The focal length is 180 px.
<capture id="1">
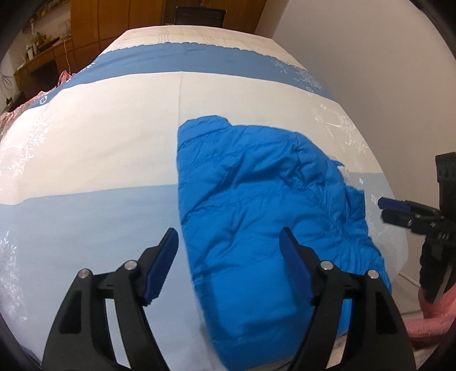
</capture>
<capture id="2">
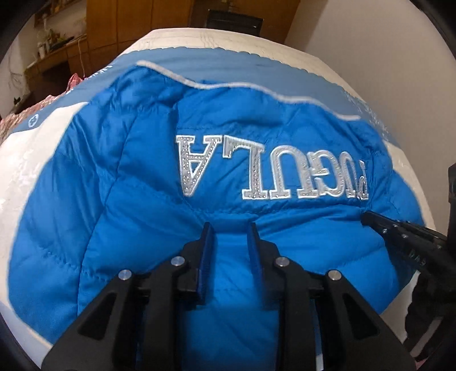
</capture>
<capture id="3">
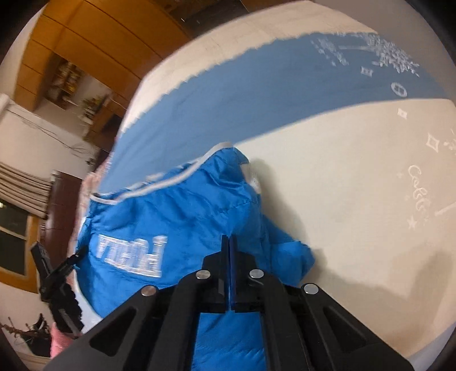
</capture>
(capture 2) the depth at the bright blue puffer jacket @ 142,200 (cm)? 11.0 centimetres.
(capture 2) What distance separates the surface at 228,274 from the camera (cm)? 9.3 centimetres, roughly.
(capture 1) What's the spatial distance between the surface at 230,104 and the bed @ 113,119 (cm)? I get 25.7 centimetres.
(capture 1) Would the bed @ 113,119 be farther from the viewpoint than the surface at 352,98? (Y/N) N
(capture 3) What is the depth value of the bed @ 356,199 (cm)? 15.2 centimetres from the camera.
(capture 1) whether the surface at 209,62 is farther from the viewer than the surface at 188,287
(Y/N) Y
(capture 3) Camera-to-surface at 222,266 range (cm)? I'd say 9.2 centimetres.
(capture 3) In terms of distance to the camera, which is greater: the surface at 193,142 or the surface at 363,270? The surface at 193,142 lies farther out.
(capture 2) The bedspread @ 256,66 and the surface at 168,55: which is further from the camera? The more distant is the bedspread @ 256,66.
